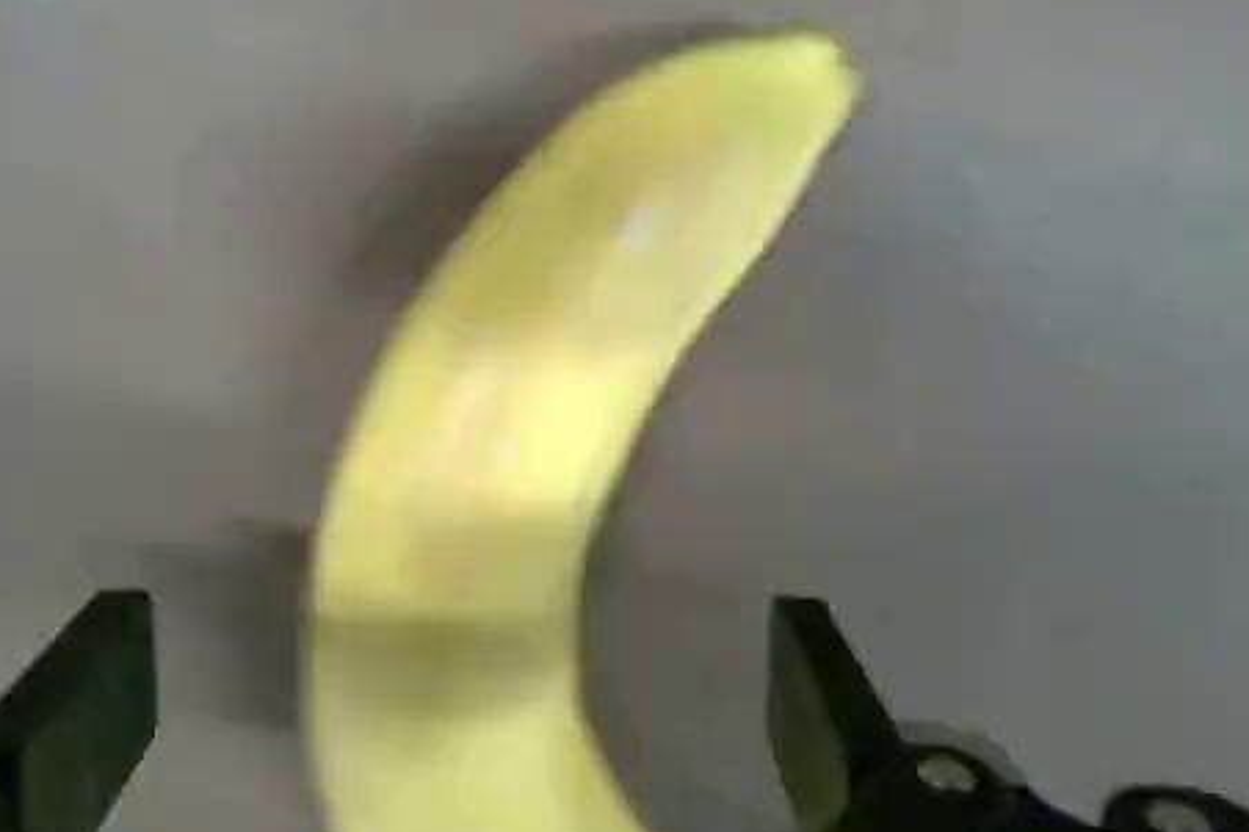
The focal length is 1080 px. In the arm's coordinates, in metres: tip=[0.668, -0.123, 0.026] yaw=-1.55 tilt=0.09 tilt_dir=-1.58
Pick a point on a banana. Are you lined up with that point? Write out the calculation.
Banana: at (473, 802)
Going straight down, the gripper lands at: (466, 600)
Gap right in the image ~ 0.000 m
Gap up in the image ~ -0.033 m
Image right, in the arm's axes = (cos(yaw), sin(yaw)) = (cos(-1.55), sin(-1.55)) = (0.021, -1.000)
Image up, in the arm's axes = (-sin(yaw), cos(yaw)) = (1.000, 0.021)
Move = gap right * image right + gap up * image up = 0.000 * (0.021, -1.000) + (-0.033) * (1.000, 0.021) = (-0.033, -0.001) m
Target = tip + move = (0.668, -0.123) + (-0.033, -0.001) = (0.635, -0.124) m
Distance to move = sqrt((-0.033)**2 + (-0.001)**2) = 0.033 m
Lined up (within 0.02 m)? 0.033 >= 0.02, so no
